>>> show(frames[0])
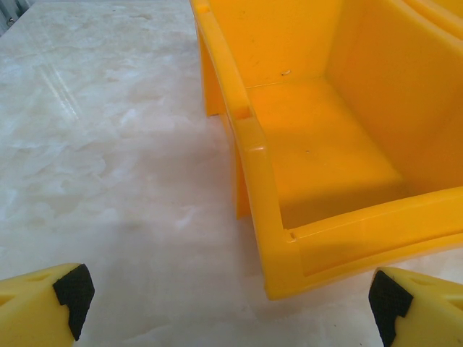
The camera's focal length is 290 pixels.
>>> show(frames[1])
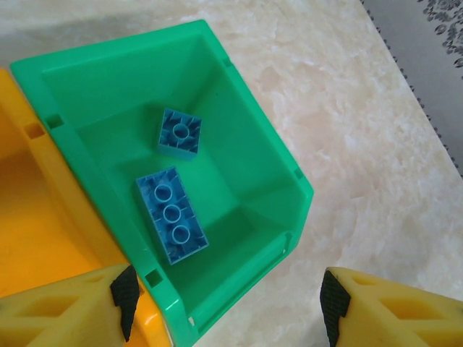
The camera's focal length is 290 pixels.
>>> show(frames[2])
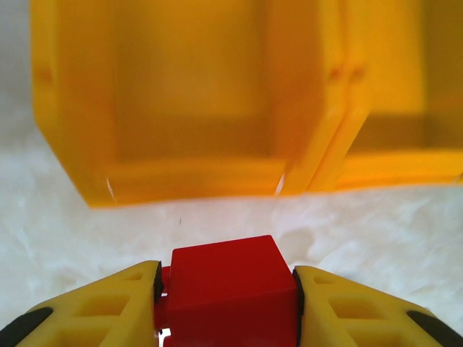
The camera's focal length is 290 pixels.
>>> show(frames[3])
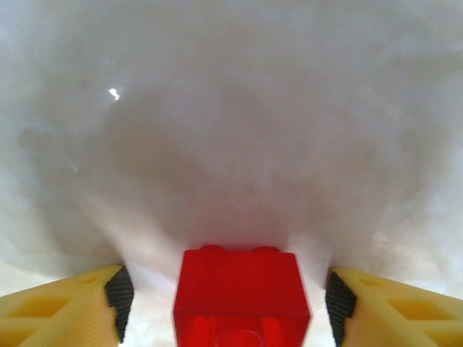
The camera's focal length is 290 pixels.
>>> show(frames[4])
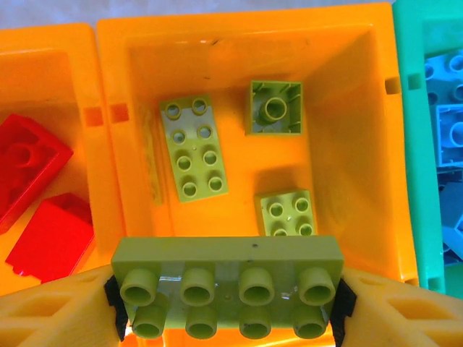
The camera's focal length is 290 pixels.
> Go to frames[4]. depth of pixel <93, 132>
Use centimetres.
Depth: 10.5 cm.
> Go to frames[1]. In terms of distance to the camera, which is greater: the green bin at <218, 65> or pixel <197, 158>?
It would be pixel <197, 158>.
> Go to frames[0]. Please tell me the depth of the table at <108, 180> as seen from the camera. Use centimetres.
Its depth is about 18.9 cm.
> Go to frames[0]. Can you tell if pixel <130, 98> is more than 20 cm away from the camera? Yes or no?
Yes.
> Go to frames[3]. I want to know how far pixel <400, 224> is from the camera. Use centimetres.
It's about 8.0 cm away.
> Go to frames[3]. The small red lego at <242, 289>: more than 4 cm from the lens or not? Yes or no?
Yes.
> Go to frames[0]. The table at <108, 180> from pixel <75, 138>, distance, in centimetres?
Straight line: 5.3 cm.
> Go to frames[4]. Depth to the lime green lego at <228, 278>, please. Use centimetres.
The depth is 7.8 cm.
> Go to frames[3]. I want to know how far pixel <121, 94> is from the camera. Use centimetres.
I'd say 6.2 cm.
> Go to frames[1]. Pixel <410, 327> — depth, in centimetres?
Close to 5.7 cm.
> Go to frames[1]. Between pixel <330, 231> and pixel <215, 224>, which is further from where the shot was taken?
I think pixel <330, 231>.
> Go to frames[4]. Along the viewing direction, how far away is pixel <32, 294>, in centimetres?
7.0 cm or so.
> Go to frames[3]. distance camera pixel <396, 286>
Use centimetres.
That's 7.5 cm.
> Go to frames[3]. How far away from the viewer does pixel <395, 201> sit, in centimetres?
Maybe 7.6 cm.
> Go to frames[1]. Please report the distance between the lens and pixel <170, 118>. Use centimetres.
It's roughly 22.6 cm from the lens.
